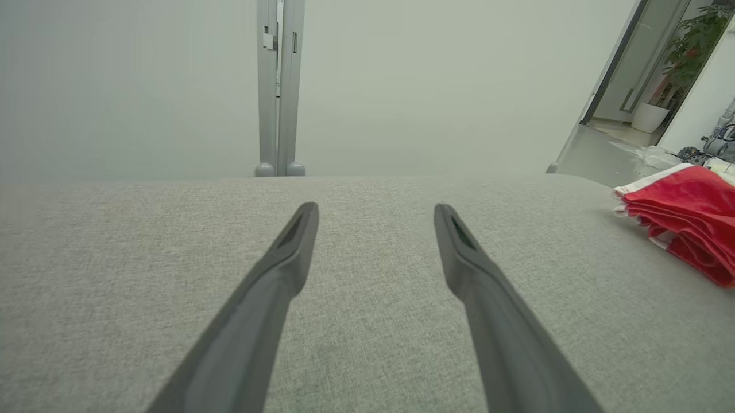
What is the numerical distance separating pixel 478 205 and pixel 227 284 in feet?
0.872

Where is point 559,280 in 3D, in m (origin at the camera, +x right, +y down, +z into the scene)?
(0.155, 0.067, 0.224)

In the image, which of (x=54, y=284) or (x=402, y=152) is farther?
(x=402, y=152)

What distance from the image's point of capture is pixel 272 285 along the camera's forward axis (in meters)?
0.071

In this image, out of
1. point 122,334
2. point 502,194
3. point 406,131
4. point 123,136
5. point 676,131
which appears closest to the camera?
point 122,334

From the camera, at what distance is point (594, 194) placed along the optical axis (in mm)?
438

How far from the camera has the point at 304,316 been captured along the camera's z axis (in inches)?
6.15

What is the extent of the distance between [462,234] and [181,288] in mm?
159

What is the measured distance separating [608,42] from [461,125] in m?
0.556

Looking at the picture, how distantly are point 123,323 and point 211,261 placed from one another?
54 millimetres

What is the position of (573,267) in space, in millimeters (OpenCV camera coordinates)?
(181, 61, 242)

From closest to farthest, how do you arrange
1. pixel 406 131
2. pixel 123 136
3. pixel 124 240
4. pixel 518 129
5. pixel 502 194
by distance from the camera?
pixel 124 240 < pixel 502 194 < pixel 123 136 < pixel 406 131 < pixel 518 129

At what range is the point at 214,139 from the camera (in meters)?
0.545

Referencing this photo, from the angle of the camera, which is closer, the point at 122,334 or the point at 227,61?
the point at 122,334

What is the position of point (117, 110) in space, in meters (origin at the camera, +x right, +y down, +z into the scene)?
(-0.424, -0.148, 0.460)

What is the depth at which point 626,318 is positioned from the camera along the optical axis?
199 mm

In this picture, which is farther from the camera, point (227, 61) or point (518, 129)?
point (518, 129)

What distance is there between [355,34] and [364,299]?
0.531 meters

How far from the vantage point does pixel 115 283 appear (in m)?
0.154

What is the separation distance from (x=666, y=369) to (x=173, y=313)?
11.71 inches

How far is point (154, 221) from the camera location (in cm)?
20.5

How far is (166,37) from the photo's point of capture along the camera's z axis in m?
0.437

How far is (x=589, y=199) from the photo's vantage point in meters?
0.413
